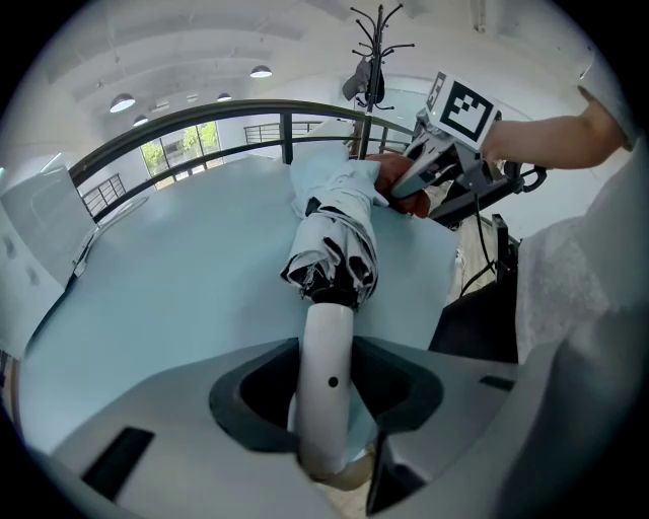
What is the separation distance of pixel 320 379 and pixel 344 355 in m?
0.020

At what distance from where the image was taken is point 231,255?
164 mm

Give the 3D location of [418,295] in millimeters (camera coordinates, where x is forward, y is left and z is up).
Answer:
(148, -100, -36)

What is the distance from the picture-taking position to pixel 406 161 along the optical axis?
0.643 ft

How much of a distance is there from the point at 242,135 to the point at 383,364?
21.530 feet

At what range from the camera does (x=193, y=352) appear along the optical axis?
0.091 meters

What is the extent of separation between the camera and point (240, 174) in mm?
374

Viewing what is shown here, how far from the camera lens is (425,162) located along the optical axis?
6.21 inches

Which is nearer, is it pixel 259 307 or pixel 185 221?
pixel 259 307

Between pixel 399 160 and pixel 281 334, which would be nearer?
pixel 281 334

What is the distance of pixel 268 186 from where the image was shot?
308 mm

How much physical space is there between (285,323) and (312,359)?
0.148 ft

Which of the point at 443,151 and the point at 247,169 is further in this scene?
the point at 247,169

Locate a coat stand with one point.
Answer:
[372, 61]

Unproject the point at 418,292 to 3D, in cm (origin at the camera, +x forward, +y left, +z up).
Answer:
(15.1, -10.1, -3.3)

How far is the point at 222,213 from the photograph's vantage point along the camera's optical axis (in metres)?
0.226

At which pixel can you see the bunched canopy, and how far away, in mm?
[340,228], 107 mm

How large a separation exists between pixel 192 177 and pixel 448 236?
0.766 m

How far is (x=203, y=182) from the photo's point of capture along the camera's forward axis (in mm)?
347
